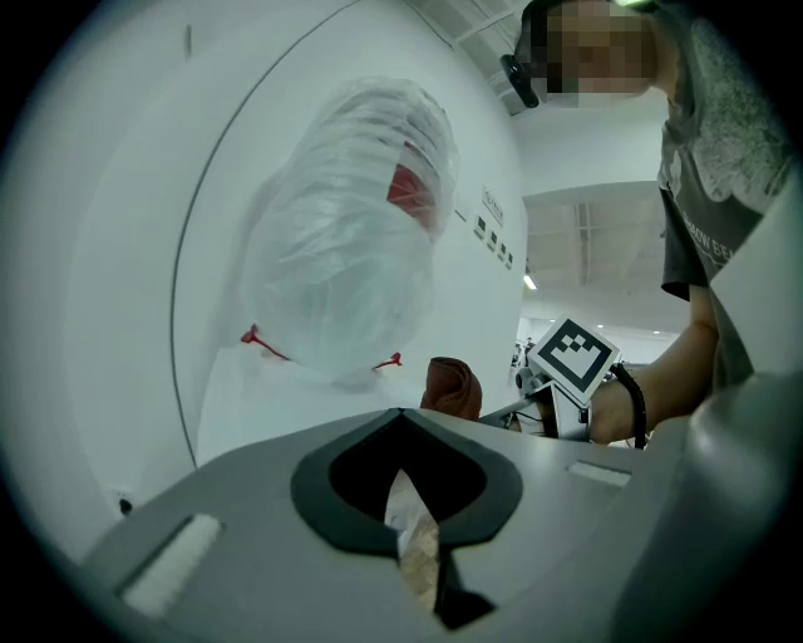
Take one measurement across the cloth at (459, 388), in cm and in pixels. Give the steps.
Real size ≈ 5.8 cm
Edges: (426, 380), (481, 394)
Size in pixels = √((481 − 426)² + (394 − 380)²) = 57 px
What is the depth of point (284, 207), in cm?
15.2
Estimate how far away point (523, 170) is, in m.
1.215
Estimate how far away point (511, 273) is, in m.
1.059
